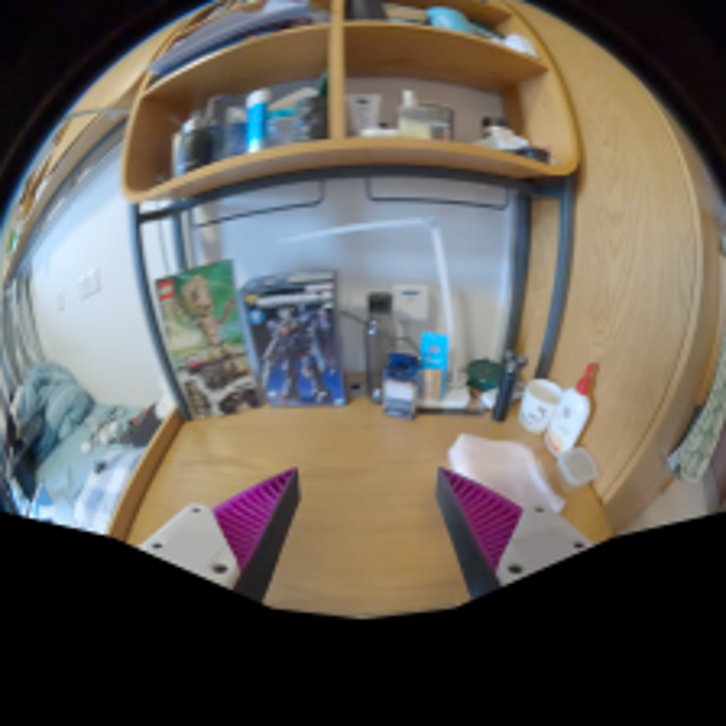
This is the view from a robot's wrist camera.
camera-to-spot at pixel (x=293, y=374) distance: 620 millimetres
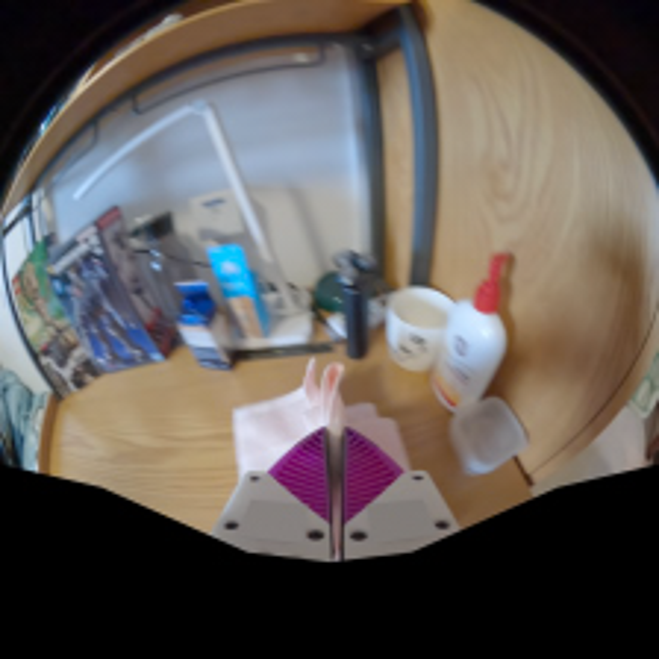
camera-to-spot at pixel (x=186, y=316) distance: 332 millimetres
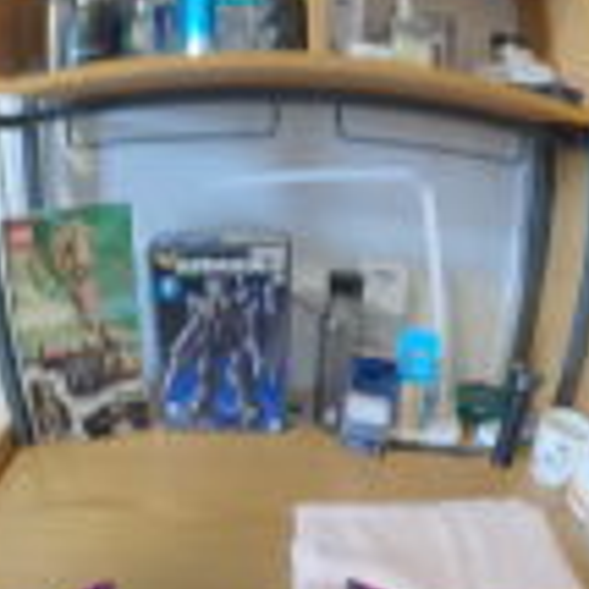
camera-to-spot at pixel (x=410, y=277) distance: 860 millimetres
